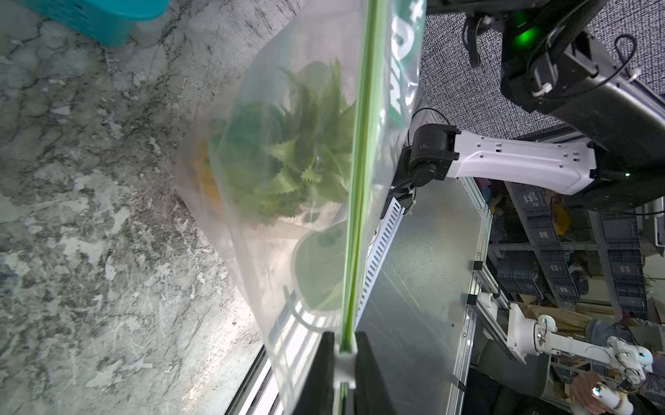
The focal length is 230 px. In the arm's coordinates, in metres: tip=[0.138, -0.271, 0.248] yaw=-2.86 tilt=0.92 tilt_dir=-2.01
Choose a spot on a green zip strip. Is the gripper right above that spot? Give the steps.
Green zip strip: pixel (356, 180)
Going straight down, the gripper lands at: (208, 286)
Offset right in the picture ≈ -0.022 m (measured in the arm's xy plane; from this camera angle, the point appears right of the landing spot)
Offset up in the picture ≈ 0.052 m
Picture right, in the arm's axes = (cos(yaw), sin(yaw)) = (cos(-2.86), sin(-2.86)) = (-0.961, -0.278)
Picture up, in the arm's axes = (-sin(yaw), cos(yaw)) = (0.278, -0.961)
Move = offset right × picture right + offset up × picture up = -0.022 × (-0.961, -0.278) + 0.052 × (0.278, -0.961) = (0.036, -0.044) m
Target = tip + move = (0.138, -0.271) + (0.036, -0.044) = (0.174, -0.315) m
Distance to move = √(0.036² + (-0.044)²) = 0.057 m
Lined up (within 0.02 m)? 0.057 ≥ 0.02, so no
